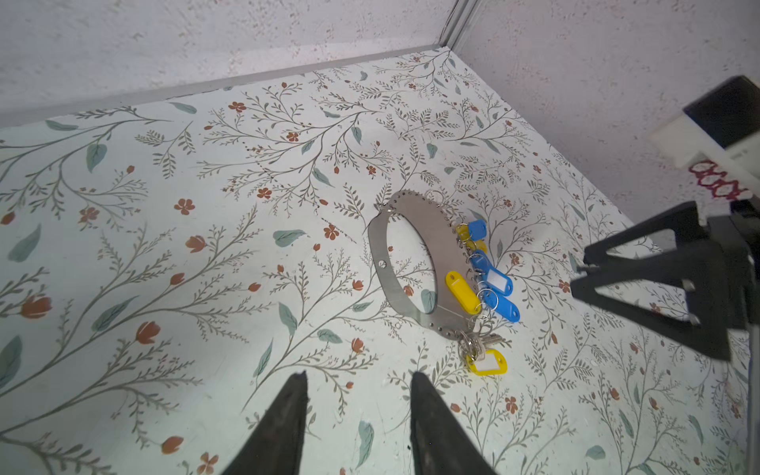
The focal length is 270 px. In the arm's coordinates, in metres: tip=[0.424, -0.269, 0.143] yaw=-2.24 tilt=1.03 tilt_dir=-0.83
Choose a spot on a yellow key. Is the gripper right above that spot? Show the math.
Yellow key: at (457, 285)
Where the gripper would land: (307, 398)
Error right in the picture ~ 0.155 m
Error up in the picture ~ 0.099 m
Picture right, in the arm's axes = (cos(yaw), sin(yaw)) = (cos(-2.24), sin(-2.24)) = (-0.620, -0.784)
Picture up, in the arm's axes = (-sin(yaw), cos(yaw)) = (0.784, -0.620)
Move = error right * picture right + error up * picture up = 0.155 * (-0.620, -0.784) + 0.099 * (0.784, -0.620) = (-0.018, -0.183) m
New position = tip + move = (0.424, -0.269) + (-0.018, -0.183) = (0.406, -0.452) m
Length of the move = sqrt((-0.018)**2 + (-0.183)**2) = 0.184 m
Lined up (within 0.02 m)? 0.184 >= 0.02, so no
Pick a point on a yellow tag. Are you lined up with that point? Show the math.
Yellow tag: at (492, 367)
Where the gripper would land: (307, 398)
Error right in the picture ~ 0.182 m
Error up in the picture ~ 0.024 m
Picture right, in the arm's axes = (cos(yaw), sin(yaw)) = (cos(-2.24), sin(-2.24)) = (-0.620, -0.784)
Picture up, in the arm's axes = (-sin(yaw), cos(yaw)) = (0.784, -0.620)
Move = error right * picture right + error up * picture up = 0.182 * (-0.620, -0.784) + 0.024 * (0.784, -0.620) = (-0.094, -0.158) m
New position = tip + move = (0.424, -0.269) + (-0.094, -0.158) = (0.330, -0.427) m
Length of the move = sqrt((-0.094)**2 + (-0.158)**2) = 0.184 m
Lined up (within 0.02 m)? 0.184 >= 0.02, so no
